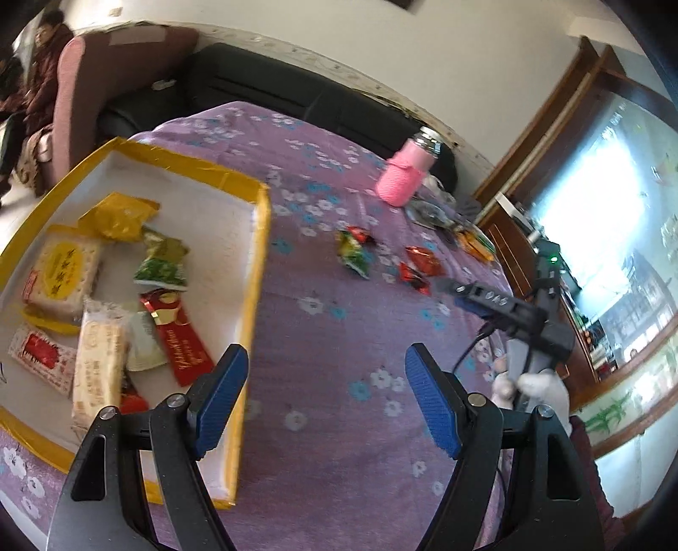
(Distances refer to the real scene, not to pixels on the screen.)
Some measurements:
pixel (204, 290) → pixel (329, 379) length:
5.5 inches
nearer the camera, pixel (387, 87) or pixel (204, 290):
pixel (204, 290)
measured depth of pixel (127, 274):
7.1 inches
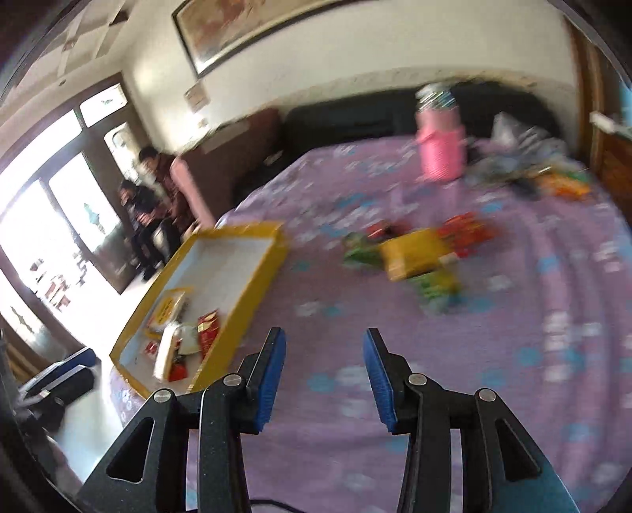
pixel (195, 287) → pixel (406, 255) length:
13.8 inches
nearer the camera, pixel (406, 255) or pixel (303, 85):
pixel (406, 255)
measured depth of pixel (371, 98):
47.8 inches
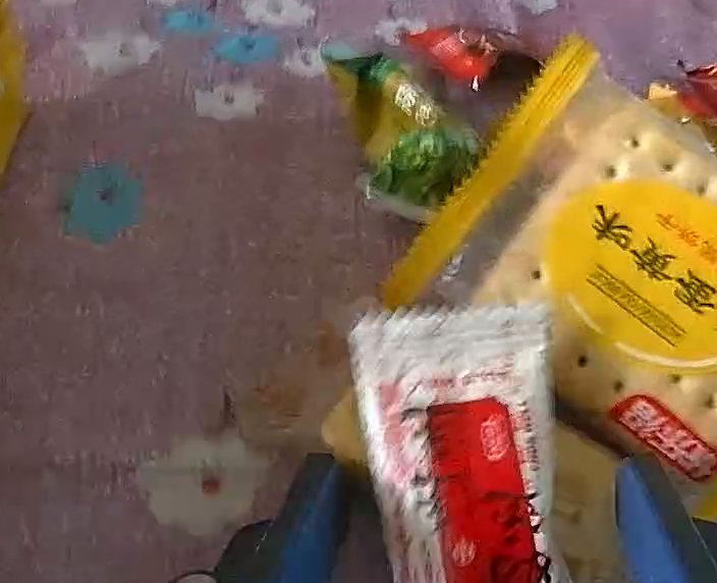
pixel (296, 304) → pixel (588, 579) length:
3.6 inches
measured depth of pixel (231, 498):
4.9 inches
